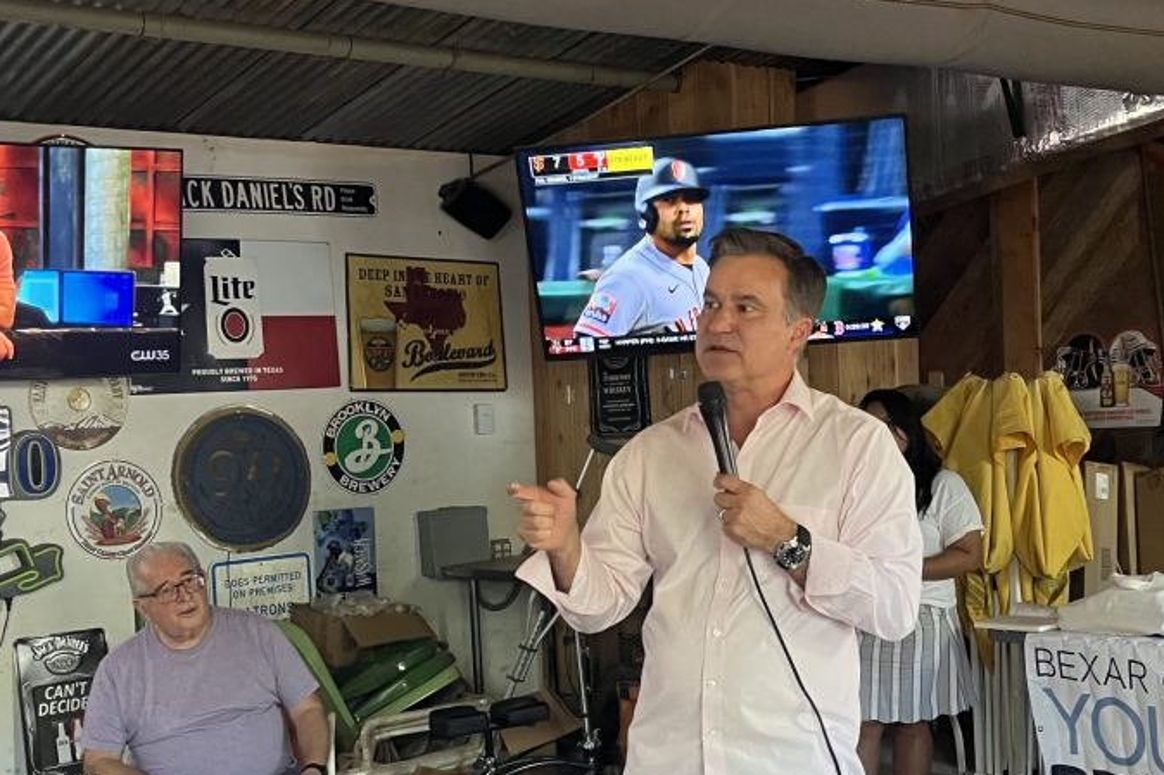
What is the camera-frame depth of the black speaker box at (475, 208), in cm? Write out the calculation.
Edges: (442, 184), (505, 227)
Real size across the view ~ 36.0 cm
Size in pixels = sqrt((505 - 442)**2 + (227 - 184)**2) = 76 px
Focal length ~ 1500 px
Distance = focal length * real size / size in pixels = 1500 * 36.0 / 76 = 710.5 cm
